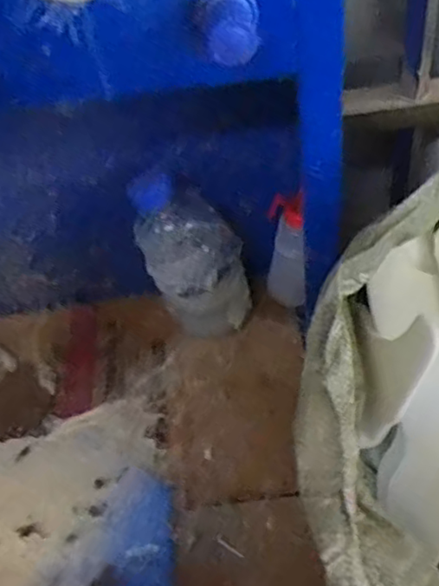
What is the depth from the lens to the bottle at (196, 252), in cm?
60.0
